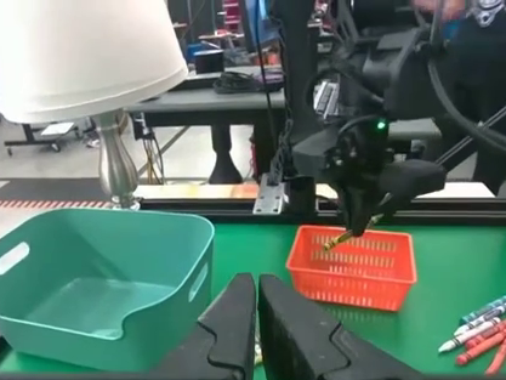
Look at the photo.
Q1. How far is it from the fingertips to the orange-red crayon @ 466,357?
(A) 635 millimeters (B) 989 millimeters (C) 408 millimeters (D) 1541 millimeters
A1. C

